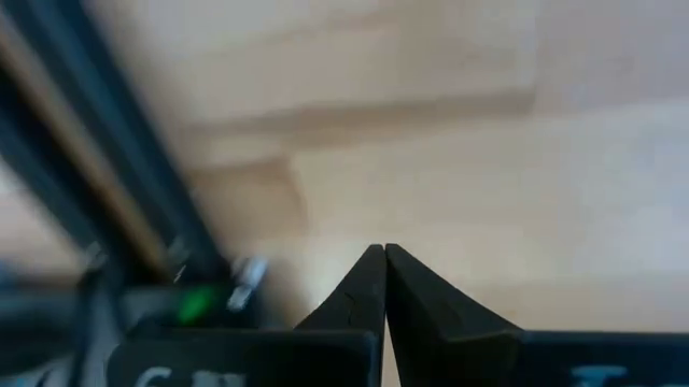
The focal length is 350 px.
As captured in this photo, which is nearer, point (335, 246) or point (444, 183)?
point (444, 183)

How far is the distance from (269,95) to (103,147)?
8.0 centimetres

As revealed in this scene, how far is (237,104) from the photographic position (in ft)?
0.504

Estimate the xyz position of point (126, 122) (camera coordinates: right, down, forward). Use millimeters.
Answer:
(-97, -33, 152)

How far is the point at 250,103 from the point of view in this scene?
15.3 cm

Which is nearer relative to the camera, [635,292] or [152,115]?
[152,115]

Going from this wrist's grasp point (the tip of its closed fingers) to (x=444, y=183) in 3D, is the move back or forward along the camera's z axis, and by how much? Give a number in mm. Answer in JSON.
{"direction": "forward", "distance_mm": 53}

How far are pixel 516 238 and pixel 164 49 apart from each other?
18.4cm

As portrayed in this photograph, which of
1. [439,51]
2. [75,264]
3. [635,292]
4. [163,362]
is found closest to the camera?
[163,362]

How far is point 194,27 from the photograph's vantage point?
13.7 cm

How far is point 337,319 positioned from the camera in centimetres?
6.0

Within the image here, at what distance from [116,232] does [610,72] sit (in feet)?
0.814

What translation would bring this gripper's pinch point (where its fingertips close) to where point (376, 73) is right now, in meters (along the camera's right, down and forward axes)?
(0.001, -0.068, 0.029)

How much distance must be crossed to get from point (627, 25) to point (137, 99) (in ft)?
0.636

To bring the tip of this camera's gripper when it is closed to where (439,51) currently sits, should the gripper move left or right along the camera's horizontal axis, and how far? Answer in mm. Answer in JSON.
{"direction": "right", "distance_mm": 25}

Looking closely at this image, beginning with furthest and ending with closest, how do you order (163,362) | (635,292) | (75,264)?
(75,264) > (635,292) > (163,362)

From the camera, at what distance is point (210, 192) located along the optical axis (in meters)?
0.185

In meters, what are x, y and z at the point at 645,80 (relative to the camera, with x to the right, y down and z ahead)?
(0.109, -0.043, 0.126)

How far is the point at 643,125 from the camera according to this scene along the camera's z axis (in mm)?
135

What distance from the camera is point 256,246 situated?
0.203 m

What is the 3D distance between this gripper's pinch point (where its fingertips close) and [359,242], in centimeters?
8.1

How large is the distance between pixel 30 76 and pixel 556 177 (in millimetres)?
241

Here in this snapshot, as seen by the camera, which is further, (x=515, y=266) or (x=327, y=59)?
(x=515, y=266)

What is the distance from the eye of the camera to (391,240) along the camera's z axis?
0.612 feet

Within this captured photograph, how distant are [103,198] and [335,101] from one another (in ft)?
0.469

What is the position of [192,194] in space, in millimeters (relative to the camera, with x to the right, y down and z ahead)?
(-83, -2, 185)

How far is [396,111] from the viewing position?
146 mm
